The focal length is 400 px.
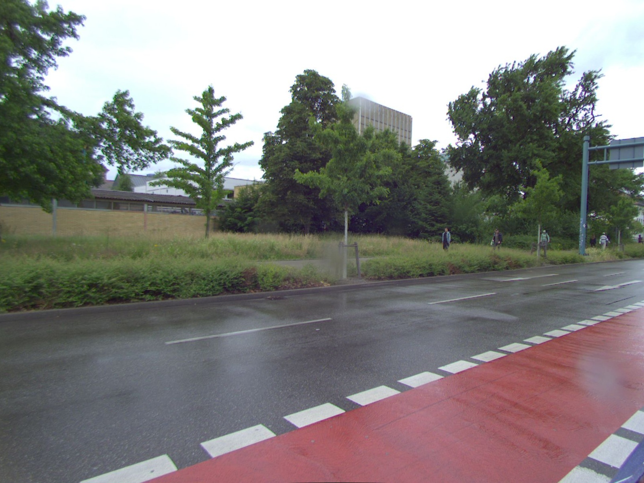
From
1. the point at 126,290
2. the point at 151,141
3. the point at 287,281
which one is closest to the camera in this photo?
the point at 126,290

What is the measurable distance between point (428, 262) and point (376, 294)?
4694 mm

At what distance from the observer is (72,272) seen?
793cm

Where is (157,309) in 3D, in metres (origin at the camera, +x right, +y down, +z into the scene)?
(-3.41, 1.35, 8.45)

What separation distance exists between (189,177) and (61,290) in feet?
42.1

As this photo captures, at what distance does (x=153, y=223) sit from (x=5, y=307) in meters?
22.7

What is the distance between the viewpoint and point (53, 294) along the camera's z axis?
779 centimetres

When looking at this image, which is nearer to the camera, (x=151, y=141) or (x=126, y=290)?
(x=126, y=290)

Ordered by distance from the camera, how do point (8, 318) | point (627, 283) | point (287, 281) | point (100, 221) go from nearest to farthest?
point (8, 318) → point (287, 281) → point (627, 283) → point (100, 221)

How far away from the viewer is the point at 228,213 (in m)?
31.5

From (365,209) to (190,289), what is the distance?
30126mm

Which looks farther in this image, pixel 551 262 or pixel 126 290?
pixel 551 262

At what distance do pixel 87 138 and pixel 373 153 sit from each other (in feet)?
41.3

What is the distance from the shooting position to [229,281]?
390 inches

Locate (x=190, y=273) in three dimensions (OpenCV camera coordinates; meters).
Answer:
(-3.18, 0.75, 9.88)

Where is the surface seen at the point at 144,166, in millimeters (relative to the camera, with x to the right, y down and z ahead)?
(-8128, -3337, 18680)

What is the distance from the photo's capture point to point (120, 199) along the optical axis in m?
27.5

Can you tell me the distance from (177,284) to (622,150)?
27.1 m

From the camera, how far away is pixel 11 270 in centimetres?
774

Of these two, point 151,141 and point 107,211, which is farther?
point 107,211

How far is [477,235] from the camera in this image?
3148cm

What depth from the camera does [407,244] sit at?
26496mm

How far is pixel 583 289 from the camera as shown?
11693 mm
